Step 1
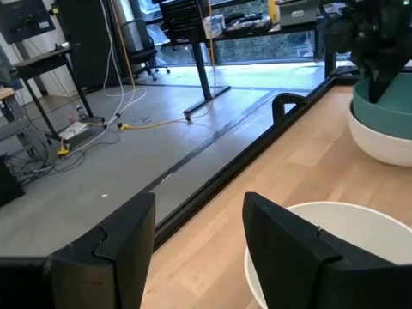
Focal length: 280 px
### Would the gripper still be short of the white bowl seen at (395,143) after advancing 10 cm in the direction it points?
Yep.

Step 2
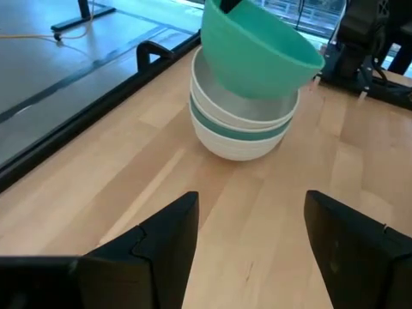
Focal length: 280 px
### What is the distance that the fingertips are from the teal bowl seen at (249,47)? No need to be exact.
19 cm.

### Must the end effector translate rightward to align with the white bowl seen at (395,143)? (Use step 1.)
Yep.

